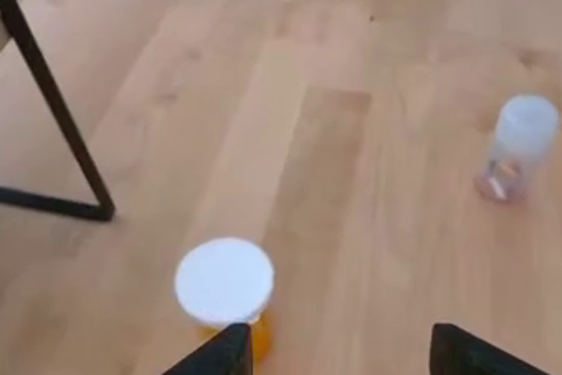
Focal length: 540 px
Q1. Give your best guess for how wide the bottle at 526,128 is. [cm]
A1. Something like 3.1 centimetres.

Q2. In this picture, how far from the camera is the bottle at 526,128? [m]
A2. I'd estimate 0.302 metres.

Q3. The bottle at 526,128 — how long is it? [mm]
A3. It measures roughly 66 millimetres.

